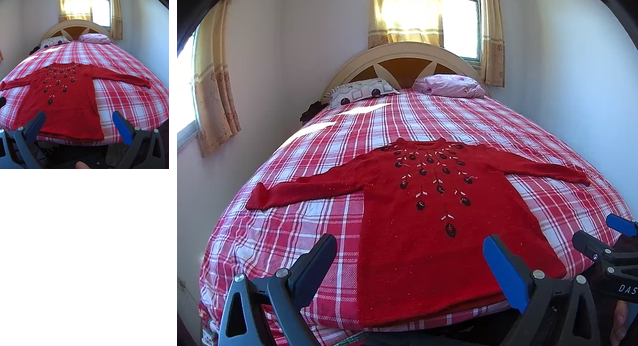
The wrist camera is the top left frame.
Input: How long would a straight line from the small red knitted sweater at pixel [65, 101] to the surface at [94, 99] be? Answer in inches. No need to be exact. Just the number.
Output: 4
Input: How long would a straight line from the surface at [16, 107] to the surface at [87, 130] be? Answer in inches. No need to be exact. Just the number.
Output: 13
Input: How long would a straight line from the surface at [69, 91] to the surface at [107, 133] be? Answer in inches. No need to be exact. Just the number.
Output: 9
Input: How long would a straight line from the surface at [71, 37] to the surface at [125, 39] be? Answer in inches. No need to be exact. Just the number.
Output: 54
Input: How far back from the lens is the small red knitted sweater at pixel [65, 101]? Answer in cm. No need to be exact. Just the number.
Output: 29
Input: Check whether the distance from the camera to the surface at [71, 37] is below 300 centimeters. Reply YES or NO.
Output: YES
